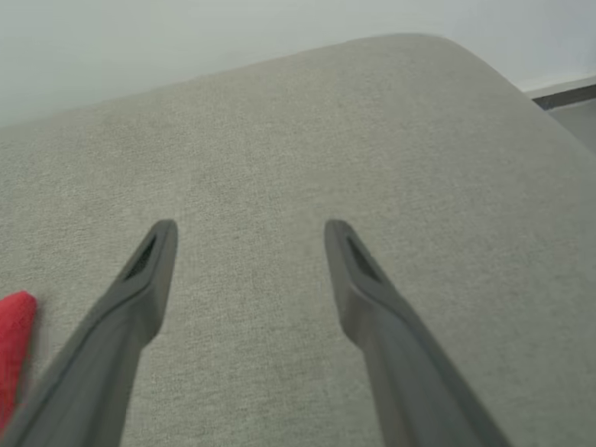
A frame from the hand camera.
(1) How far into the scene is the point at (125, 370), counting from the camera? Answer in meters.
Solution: ~0.068 meters
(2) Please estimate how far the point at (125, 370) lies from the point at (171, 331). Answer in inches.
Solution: ~6.6 inches
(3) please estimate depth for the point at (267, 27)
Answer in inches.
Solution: ~22.4 inches
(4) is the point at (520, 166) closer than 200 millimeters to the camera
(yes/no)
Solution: no
